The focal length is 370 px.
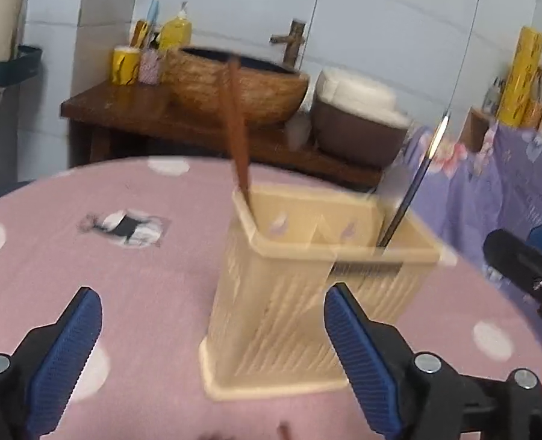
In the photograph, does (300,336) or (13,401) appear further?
(300,336)

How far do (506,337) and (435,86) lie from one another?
105.5 cm

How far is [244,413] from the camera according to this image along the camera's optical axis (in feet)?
0.865

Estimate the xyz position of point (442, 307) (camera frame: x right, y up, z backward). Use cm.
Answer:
(23.7, -12.1, -45.7)

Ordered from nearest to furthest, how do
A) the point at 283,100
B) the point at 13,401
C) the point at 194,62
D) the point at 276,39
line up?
the point at 13,401 → the point at 194,62 → the point at 283,100 → the point at 276,39

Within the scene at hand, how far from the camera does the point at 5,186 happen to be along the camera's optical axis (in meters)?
0.831

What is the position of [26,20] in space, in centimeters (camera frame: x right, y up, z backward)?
(-59.7, 50.0, -67.3)

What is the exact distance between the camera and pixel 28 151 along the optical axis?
2.815ft

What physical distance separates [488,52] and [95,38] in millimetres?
1369

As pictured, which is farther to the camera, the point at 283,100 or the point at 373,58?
the point at 373,58

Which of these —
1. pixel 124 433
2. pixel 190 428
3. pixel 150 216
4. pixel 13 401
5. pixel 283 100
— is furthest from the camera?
pixel 283 100

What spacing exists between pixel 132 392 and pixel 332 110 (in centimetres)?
69.5

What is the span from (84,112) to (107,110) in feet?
0.193

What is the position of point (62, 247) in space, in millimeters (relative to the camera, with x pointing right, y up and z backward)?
(-223, -33, -355)

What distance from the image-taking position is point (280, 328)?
0.232 meters

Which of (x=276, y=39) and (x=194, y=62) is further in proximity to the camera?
(x=276, y=39)

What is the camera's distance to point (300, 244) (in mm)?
279

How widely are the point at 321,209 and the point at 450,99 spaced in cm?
124.9

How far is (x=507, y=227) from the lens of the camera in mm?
954

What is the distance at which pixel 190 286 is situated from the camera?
0.373m

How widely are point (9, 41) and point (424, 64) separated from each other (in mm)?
1273

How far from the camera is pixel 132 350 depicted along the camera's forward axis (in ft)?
0.926

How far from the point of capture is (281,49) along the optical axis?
1135 millimetres
